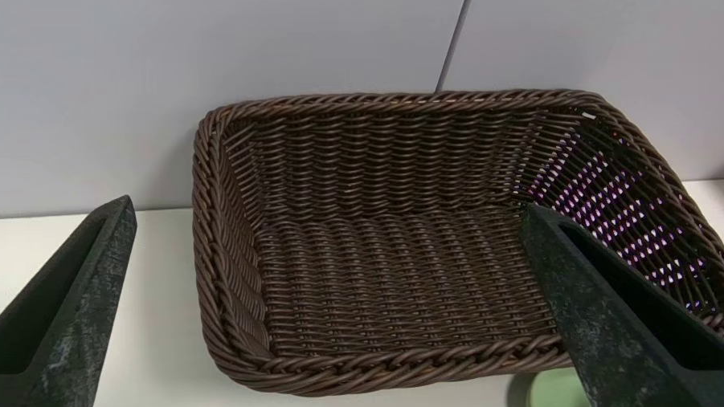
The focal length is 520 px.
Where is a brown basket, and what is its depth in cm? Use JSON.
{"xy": [370, 291], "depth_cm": 37.1}
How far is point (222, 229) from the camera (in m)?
0.295
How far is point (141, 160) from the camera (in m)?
0.384
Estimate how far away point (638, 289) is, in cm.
9.0
